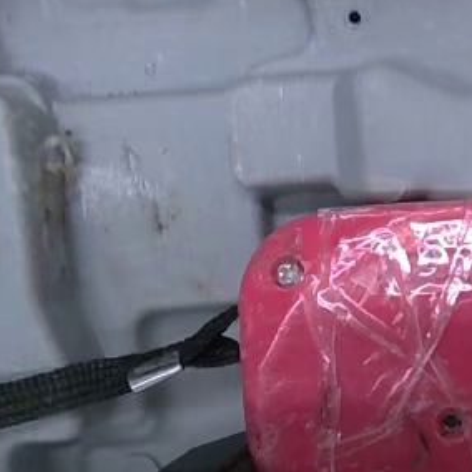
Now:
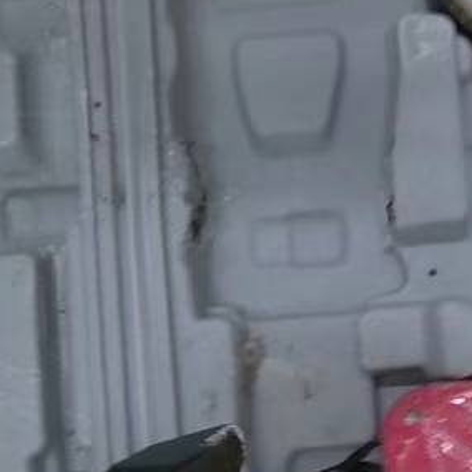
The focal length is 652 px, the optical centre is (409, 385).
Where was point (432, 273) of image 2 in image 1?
[355, 19]
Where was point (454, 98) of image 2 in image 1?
out of view
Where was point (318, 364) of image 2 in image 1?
[173, 177]
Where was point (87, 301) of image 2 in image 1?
out of view
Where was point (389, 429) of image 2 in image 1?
[267, 286]
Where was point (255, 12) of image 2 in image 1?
out of view
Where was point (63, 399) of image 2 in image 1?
out of view
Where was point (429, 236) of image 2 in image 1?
out of view
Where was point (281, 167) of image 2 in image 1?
out of view
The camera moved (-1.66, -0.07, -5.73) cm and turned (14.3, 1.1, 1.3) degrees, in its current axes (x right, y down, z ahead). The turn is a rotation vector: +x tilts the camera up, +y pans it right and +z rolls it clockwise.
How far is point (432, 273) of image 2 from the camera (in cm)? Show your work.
In image 1: (355, 19)
Lens distortion: too large to triangulate
Depth ~ 16.2 cm
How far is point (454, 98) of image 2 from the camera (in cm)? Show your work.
In image 1: out of view, so can't triangulate
Depth ~ 15.4 cm
